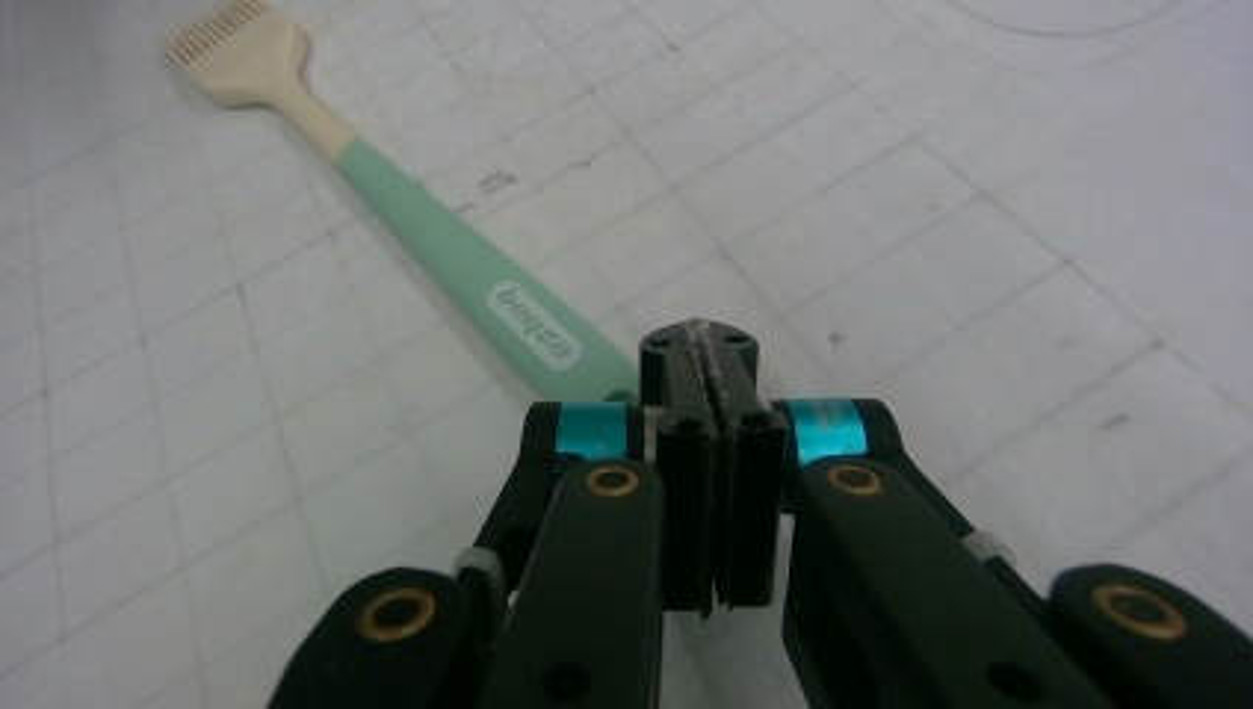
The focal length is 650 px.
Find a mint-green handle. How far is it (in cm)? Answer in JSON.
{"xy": [562, 355], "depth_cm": 12.3}
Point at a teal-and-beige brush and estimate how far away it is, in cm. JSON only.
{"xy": [240, 51], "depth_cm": 19.1}
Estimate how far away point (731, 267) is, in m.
0.126
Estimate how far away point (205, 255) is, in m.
0.154
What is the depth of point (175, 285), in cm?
15.2
